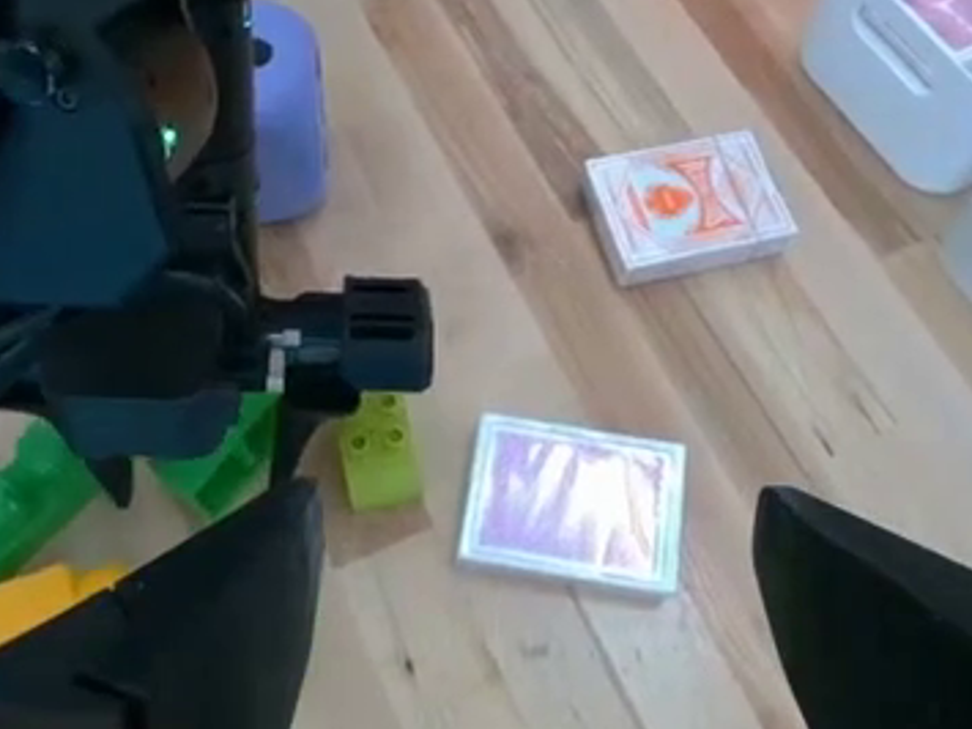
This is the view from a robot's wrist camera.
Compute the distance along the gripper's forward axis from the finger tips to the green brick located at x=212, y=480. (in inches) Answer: 9.6 in.
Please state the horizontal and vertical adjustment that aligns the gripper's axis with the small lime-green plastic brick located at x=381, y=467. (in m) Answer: Left: 0.044 m, down: 0.122 m.
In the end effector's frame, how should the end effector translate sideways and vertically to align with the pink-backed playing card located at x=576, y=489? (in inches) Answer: Right: 1.6 in, down: 5.1 in.
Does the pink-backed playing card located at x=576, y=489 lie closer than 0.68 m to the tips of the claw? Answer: Yes.
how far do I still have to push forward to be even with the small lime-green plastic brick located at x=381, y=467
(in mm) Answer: 252 mm.
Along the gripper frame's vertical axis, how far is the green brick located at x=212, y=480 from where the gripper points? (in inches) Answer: Down: 4.9 in.
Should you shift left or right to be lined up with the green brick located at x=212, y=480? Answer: Left.
